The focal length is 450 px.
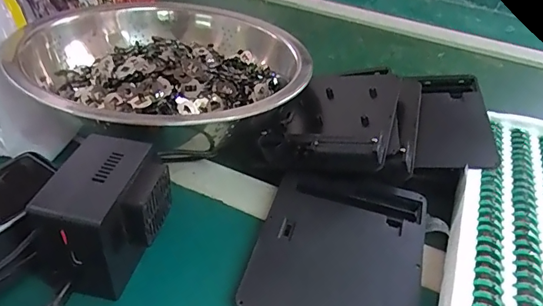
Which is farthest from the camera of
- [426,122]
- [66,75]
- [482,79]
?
[482,79]

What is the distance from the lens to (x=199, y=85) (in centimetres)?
37.7

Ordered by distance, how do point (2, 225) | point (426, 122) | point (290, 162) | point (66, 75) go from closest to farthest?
point (2, 225), point (290, 162), point (426, 122), point (66, 75)

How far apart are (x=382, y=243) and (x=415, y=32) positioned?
1.521ft

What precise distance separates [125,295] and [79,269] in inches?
1.40

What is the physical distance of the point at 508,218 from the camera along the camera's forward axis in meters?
0.325

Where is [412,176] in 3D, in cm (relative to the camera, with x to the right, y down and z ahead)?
(11.2, 1.8, 35.5)

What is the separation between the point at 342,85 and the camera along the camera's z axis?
0.432 m

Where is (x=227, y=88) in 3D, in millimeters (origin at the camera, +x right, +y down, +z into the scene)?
(-40, -60, 415)

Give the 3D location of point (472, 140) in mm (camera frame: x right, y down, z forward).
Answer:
(167, -10, 372)

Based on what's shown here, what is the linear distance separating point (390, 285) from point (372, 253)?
0.080 feet

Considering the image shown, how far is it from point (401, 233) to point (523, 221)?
9.0 centimetres

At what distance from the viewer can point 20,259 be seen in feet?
0.780

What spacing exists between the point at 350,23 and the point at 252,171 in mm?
415

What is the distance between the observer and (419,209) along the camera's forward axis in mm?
342

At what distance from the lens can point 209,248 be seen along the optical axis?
31.0 cm

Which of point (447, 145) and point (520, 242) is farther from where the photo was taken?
point (447, 145)

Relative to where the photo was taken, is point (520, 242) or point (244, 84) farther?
point (244, 84)

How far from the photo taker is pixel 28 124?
37.7 cm

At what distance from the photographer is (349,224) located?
1.069 ft

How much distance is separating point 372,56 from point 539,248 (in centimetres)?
35.8

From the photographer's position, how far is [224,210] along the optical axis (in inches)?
13.64
